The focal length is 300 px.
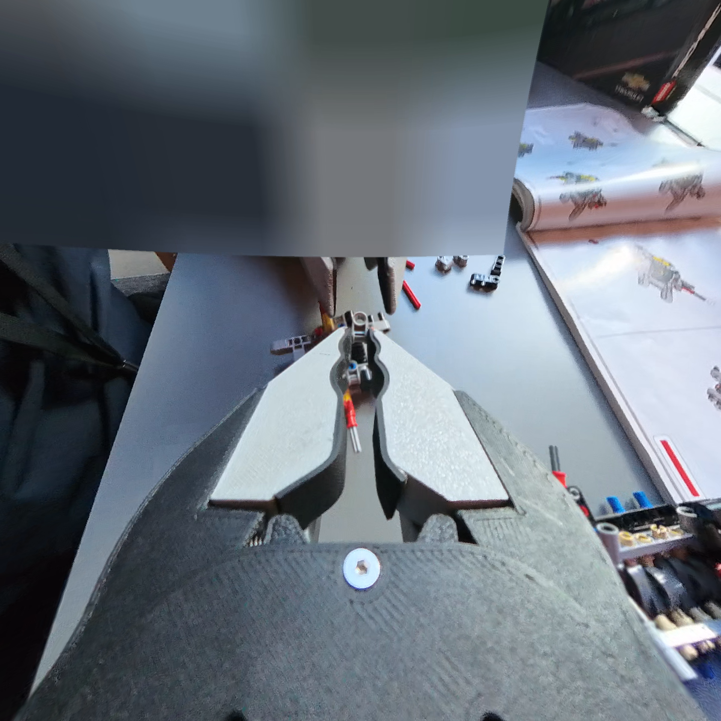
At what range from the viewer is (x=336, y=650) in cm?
4.1

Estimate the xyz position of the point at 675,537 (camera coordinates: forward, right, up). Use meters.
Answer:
(0.132, 0.138, -0.078)

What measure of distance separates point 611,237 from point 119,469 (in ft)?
1.411

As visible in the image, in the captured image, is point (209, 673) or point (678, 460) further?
point (678, 460)

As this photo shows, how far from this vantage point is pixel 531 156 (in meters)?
0.350

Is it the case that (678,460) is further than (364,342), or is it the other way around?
(678,460)

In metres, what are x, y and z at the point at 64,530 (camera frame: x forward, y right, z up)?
(0.207, -0.203, -0.116)

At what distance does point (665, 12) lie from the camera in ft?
1.175

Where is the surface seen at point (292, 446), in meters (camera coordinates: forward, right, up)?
(0.076, -0.017, -0.022)

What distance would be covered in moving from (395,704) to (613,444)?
0.213 m

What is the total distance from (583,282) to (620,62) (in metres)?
0.416

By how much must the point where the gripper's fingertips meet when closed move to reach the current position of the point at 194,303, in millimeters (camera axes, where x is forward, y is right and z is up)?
(108, -143, 35)

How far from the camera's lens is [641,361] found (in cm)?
21.0

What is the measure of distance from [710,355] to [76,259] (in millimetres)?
471

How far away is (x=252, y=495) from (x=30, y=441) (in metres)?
0.228

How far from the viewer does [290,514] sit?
0.065 m

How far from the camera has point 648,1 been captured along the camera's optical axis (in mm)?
370

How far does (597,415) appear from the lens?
0.643 ft

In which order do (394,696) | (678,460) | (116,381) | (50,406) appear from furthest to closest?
(116,381) > (50,406) > (678,460) > (394,696)

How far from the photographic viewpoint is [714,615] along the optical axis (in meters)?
0.123

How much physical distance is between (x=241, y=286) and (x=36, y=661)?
0.306 meters

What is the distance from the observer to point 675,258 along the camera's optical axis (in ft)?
0.849

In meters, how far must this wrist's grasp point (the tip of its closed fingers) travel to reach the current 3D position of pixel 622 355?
0.194

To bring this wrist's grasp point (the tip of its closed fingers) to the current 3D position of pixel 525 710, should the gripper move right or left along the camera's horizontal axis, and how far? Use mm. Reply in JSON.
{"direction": "right", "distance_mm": 21}

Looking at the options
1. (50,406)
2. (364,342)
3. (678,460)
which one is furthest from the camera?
(50,406)

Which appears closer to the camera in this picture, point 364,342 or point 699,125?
point 364,342

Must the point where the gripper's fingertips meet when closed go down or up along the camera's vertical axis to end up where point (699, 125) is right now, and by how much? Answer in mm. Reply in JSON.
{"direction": "up", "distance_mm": 285}
